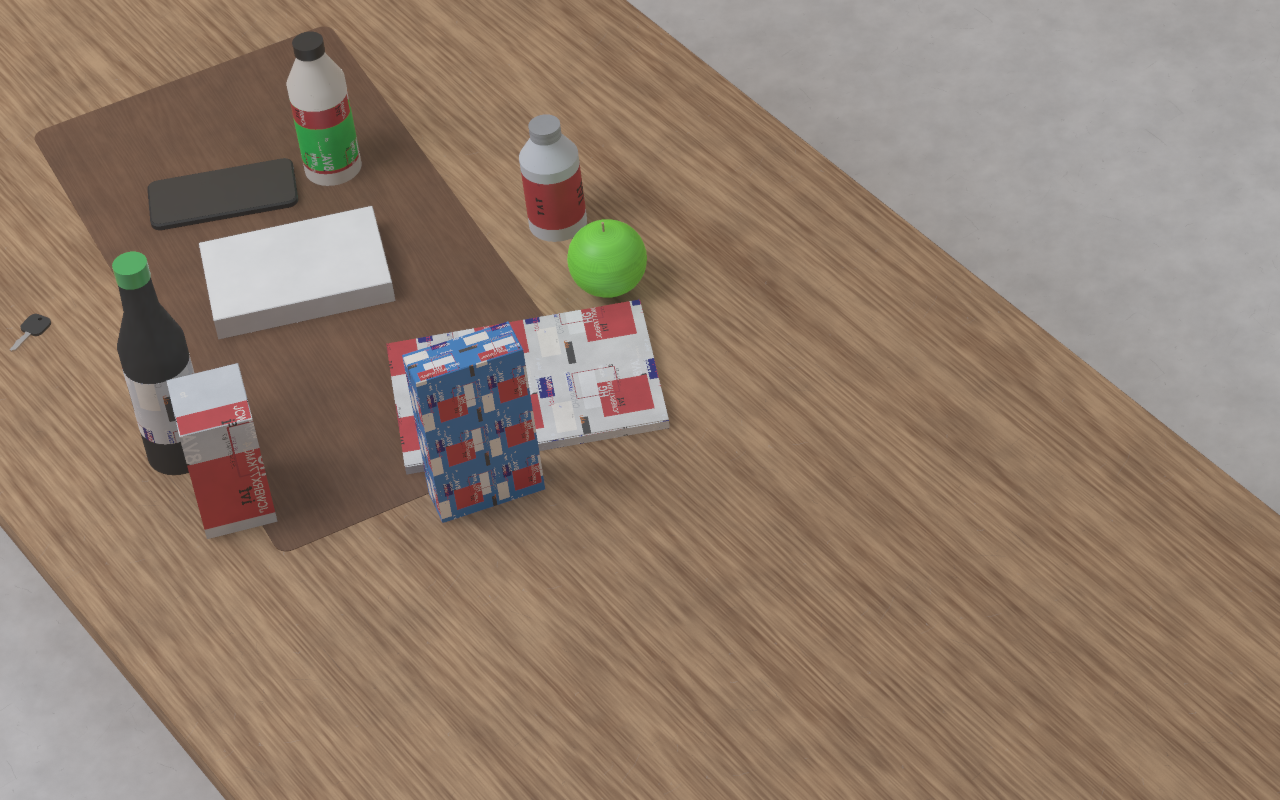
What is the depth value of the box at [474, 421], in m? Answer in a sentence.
From the viewpoint of this photo, the box at [474, 421] is 2.75 meters away.
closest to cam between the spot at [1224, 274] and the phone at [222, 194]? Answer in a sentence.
In the comparison between the spot at [1224, 274] and the phone at [222, 194], the closer to the camera is the phone at [222, 194].
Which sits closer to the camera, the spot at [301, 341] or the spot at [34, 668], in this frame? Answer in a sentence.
Looking at the spot at [301, 341] and the spot at [34, 668], what sits nearer the lens is the spot at [301, 341].
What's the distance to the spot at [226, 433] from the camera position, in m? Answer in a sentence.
The camera is separated from the spot at [226, 433] by 2.75 meters.
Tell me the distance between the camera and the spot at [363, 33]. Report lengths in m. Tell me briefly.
The spot at [363, 33] is at a depth of 3.34 meters.
